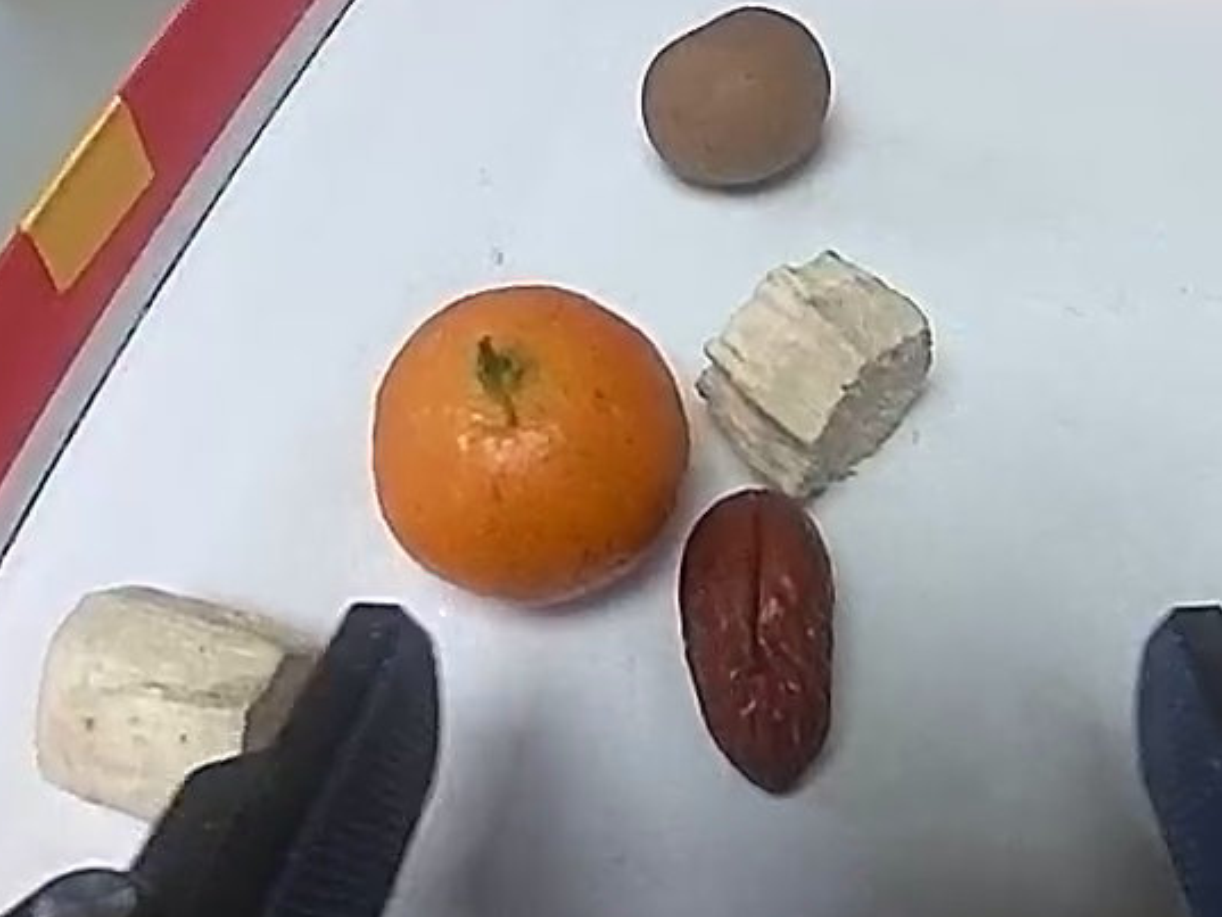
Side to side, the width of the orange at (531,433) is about 3.4cm.
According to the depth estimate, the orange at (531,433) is 13.9cm from the camera.
